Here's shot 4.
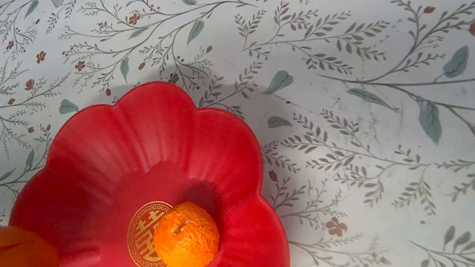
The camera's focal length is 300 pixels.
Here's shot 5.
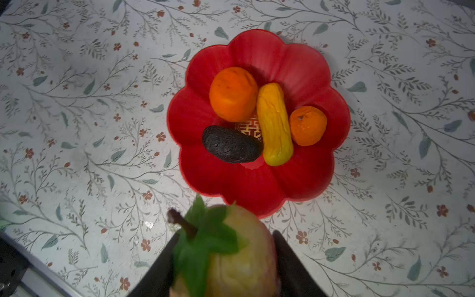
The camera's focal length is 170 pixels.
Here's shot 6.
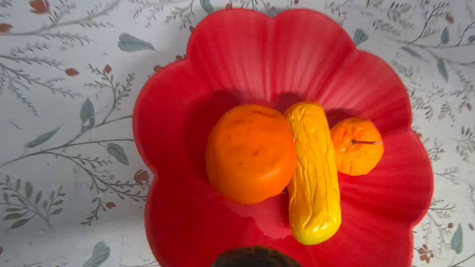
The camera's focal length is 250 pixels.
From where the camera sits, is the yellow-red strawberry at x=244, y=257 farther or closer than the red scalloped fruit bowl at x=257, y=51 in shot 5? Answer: Closer.
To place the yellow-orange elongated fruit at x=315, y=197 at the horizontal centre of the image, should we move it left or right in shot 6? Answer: Left.
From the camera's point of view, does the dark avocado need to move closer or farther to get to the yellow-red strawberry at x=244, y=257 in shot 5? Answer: Closer.
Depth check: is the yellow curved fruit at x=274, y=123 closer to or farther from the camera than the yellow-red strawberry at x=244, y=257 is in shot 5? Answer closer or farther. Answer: Farther.
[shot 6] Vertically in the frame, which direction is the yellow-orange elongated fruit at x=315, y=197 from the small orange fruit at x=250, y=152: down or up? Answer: Down.
